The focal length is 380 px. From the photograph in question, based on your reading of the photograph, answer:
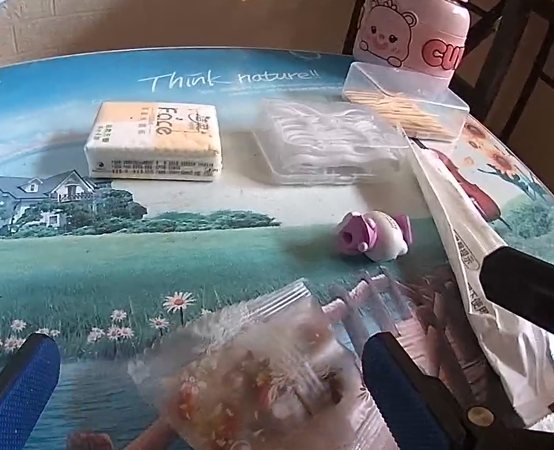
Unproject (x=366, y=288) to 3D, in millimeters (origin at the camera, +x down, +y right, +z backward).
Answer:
(26, 38, -156)

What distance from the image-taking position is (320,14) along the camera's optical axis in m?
0.835

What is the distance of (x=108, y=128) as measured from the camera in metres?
0.162

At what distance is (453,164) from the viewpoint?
0.256 metres

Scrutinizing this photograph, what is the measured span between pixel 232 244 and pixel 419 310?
0.085 m

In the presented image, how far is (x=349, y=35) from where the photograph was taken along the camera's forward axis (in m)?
0.800

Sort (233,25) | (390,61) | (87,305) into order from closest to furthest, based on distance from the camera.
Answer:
(87,305)
(390,61)
(233,25)

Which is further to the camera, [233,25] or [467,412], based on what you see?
[233,25]

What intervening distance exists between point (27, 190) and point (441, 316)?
19.9cm

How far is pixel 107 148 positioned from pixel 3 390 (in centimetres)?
11.6

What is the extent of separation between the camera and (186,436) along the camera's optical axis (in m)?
0.098

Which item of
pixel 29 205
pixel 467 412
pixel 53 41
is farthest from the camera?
pixel 53 41

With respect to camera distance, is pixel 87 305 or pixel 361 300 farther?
pixel 361 300

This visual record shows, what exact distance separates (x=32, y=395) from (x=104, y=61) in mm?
278

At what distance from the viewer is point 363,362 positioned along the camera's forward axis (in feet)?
0.372

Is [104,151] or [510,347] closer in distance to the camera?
[510,347]

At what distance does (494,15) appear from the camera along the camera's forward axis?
0.519 meters

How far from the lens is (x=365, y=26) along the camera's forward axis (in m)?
0.315

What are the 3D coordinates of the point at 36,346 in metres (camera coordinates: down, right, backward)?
(0.034, -0.065, -0.086)

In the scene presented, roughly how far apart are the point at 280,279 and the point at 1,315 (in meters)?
0.108

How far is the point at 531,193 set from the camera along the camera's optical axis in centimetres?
26.0

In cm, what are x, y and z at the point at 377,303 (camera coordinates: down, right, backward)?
(3.1, 4.2, -15.1)
